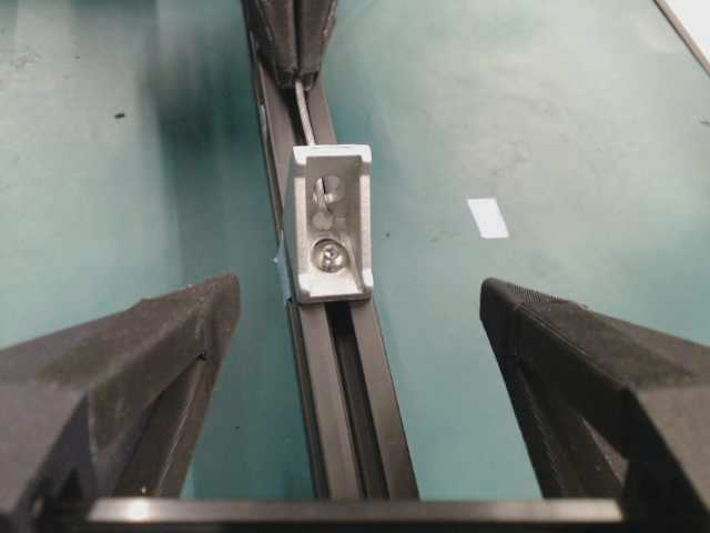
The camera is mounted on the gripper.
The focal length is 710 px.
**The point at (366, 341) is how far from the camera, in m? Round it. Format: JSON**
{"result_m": 0.17}

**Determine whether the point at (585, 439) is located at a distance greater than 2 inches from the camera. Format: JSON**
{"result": true}

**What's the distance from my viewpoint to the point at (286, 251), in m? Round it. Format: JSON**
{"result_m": 0.19}

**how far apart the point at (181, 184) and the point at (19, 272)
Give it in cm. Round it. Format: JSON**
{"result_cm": 6}

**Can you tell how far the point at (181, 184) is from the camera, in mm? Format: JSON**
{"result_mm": 238}

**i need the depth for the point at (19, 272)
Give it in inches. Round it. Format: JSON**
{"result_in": 8}

